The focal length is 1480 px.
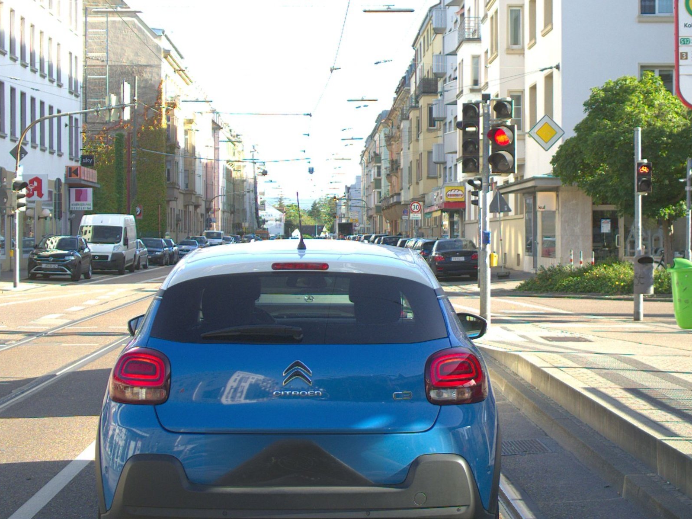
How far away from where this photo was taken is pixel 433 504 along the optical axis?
229 inches

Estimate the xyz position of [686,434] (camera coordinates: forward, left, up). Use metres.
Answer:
(8.97, -2.06, -1.05)

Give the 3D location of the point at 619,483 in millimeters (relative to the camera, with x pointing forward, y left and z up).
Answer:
(8895, -1640, -1335)

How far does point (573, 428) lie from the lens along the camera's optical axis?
421 inches

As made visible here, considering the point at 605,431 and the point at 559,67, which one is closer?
the point at 605,431

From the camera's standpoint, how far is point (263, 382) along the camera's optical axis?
586 cm

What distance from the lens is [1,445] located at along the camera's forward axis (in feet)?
35.8

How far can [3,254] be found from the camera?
5450 cm

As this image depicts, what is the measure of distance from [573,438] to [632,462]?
4.55 ft

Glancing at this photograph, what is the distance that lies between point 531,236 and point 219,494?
176ft

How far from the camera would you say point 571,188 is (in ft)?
159

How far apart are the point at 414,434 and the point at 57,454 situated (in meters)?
4.96

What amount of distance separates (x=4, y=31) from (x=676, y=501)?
46.0 meters

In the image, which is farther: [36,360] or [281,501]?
[36,360]

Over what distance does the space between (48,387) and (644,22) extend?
3641 centimetres

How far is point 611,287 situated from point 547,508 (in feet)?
102

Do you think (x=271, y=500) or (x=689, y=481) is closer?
(x=271, y=500)

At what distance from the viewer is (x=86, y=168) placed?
233 feet

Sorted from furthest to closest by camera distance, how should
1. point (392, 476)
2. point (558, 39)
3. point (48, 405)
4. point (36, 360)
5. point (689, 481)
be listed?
point (558, 39), point (36, 360), point (48, 405), point (689, 481), point (392, 476)

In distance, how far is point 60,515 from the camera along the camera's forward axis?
8.00 m

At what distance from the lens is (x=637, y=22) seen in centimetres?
4810

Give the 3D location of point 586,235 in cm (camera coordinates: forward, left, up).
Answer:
(4816, -781, 76)

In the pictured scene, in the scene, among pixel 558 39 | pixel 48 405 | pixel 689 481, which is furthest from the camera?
pixel 558 39
